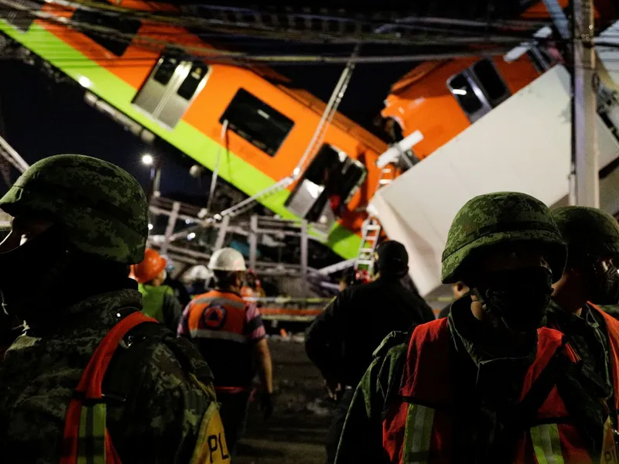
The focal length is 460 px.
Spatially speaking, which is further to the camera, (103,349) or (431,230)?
(431,230)

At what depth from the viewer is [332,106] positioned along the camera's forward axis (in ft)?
30.6

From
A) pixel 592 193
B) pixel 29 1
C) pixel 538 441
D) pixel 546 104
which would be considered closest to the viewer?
pixel 538 441

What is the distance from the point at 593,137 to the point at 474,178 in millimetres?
1526

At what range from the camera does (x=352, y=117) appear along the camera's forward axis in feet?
38.7

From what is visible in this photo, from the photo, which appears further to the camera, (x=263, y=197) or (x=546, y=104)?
(x=263, y=197)

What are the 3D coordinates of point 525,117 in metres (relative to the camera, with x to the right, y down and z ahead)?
(2.77, -1.47, 5.89)

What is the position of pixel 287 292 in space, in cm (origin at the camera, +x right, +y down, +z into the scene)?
(-44, 121, 914)

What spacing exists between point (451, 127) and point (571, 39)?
3.76 metres

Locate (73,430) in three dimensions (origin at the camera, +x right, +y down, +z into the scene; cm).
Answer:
(-53, 45, 104)

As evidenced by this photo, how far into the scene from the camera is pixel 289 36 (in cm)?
639

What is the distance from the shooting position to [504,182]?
5.93m

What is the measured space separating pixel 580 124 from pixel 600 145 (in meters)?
1.48

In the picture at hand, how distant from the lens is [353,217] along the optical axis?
9664mm

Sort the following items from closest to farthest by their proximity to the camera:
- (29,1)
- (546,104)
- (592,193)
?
(592,193)
(546,104)
(29,1)

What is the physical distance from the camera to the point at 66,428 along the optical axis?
1.04 m

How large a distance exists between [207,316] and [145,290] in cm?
101

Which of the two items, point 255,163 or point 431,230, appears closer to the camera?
point 431,230

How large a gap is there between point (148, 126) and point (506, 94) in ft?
22.9

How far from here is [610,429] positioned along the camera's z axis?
46.7 inches

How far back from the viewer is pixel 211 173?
10023 millimetres

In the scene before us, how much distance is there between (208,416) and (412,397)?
1.77 feet

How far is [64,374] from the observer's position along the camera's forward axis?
1.11m
